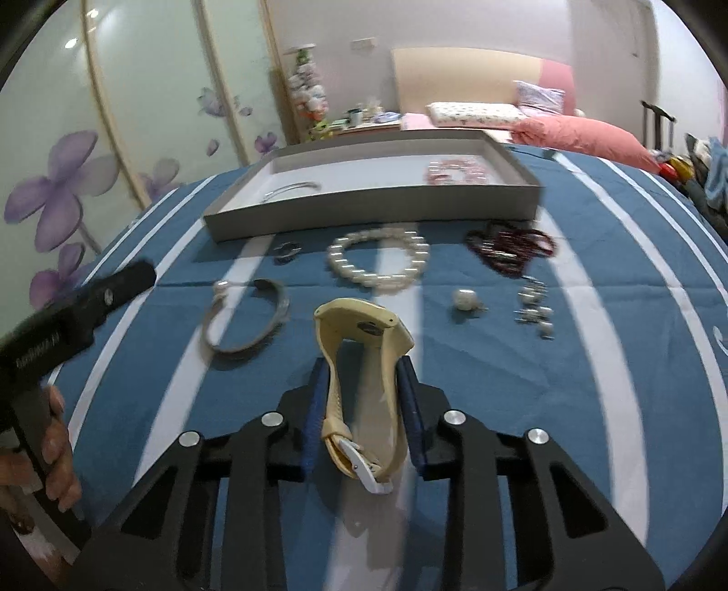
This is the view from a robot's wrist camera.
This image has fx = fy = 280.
<question>What is the depth value of the cream watch at (364, 359), in inches?</question>
<answer>5.8 inches.</answer>
<question>For the point at (160, 375) and the point at (380, 467), how much farther from the camera is the first, in inches?</question>
<answer>2.3 inches.</answer>
<question>Guess how far the grey tray at (364, 207) is from the lens. Measure in inches.</question>
<answer>8.7 inches.</answer>
<question>How far does the camera sit from the point at (482, 72), in inches?</question>
<answer>56.1 inches.</answer>
<question>Which is more close to camera, the point at (548, 251) or the point at (223, 165)?</question>
<answer>The point at (548, 251).</answer>
<question>Find the distance between the point at (560, 212) and the point at (482, 72). Measure in inches.</question>
<answer>81.5 inches.</answer>
